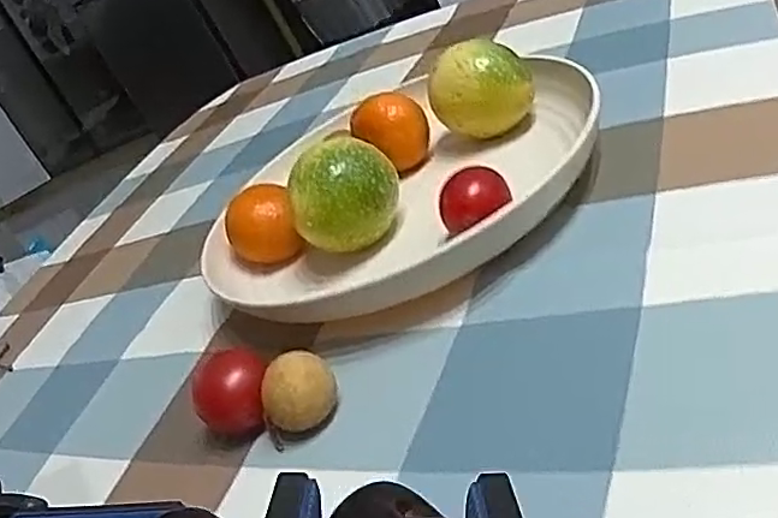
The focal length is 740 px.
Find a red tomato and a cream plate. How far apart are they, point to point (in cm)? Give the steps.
Red tomato: pixel (224, 394), depth ≈ 25.3 cm
Cream plate: pixel (385, 285), depth ≈ 25.5 cm
Difference across the image ≈ 6.8 cm
Depth difference = 25.5 − 25.3 = 0.2 cm
Total distance = √(difference across the image² + depth difference²) = √(6.8² + 0.2²) = 6.8 cm
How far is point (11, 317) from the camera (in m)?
0.520
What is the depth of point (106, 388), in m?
0.351
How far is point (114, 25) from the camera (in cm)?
232.6
